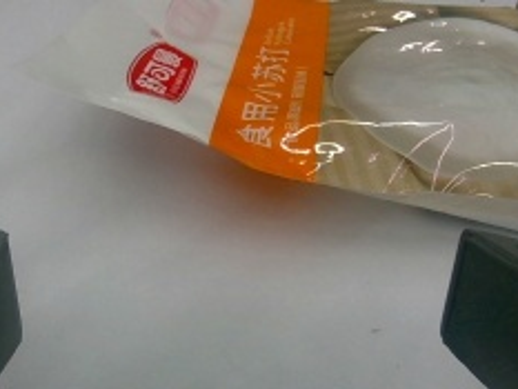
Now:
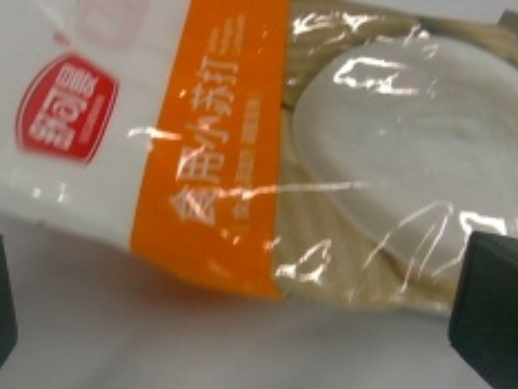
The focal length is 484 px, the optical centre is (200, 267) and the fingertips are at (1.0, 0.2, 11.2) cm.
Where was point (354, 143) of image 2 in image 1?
[382, 91]
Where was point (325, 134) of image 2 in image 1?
[359, 87]
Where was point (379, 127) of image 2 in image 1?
[403, 80]
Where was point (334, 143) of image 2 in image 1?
[366, 92]
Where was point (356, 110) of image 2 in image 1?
[385, 70]
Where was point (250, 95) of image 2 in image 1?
[298, 68]
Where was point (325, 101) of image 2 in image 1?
[360, 67]
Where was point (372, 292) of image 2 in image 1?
[398, 189]
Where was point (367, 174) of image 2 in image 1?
[393, 109]
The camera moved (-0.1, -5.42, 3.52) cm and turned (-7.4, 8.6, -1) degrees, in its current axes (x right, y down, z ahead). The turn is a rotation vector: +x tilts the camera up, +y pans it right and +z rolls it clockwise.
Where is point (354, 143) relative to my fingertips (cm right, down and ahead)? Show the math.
In image 1: (382, 91)
Lens distortion: small
Corrected for the turn = (382, 91) rotated by (7.4, -8.6, 1) degrees = (314, 29)
Disparity in y = 29 - 143 = -114 px
Pixels from centre = 29 - 267 = -238 px
Depth = (focal length * move down - pixels from centre * move ahead) / disparity = (484 * (-5.42) - (-238) * 3.52) / (-114) = (-2623.28 - (-837.76)) / (-114) = -1785.52 / (-114) = 15.7 cm
Right of the camera = (x - centre x) * depth / focal length = (354 - 200) * 15.7 / 484 = 5.0 cm
Down from the camera = (y - centre y) * depth / focal length = (143 - 267) * 15.7 / 484 = -4.0 cm
From the fingertips = (right, down, depth) - fingertips = (5.0, -4.0, 15.7) - (1.0, 0.2, 11.2) = (4.0, -4.2, 4.5) cm
Between the fingers? no
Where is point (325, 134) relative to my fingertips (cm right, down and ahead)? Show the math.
In image 1: (359, 87)
Lens distortion: small
Corrected for the turn = (359, 87) rotated by (7.4, -8.6, 1) degrees = (292, 23)
Disparity in y = 23 - 134 = -111 px
Pixels from centre = 23 - 267 = -244 px
Depth = (focal length * move down - pixels from centre * move ahead) / disparity = (484 * (-5.42) - (-244) * 3.52) / (-111) = (-2623.28 - (-858.88)) / (-111) = -1764.4 / (-111) = 15.9 cm
Right of the camera = (x - centre x) * depth / focal length = (325 - 200) * 15.9 / 484 = 4.1 cm
Down from the camera = (y - centre y) * depth / focal length = (134 - 267) * 15.9 / 484 = -4.4 cm
From the fingertips = (right, down, depth) - fingertips = (4.1, -4.4, 15.9) - (1.0, 0.2, 11.2) = (3.1, -4.6, 4.7) cm
Between the fingers? no
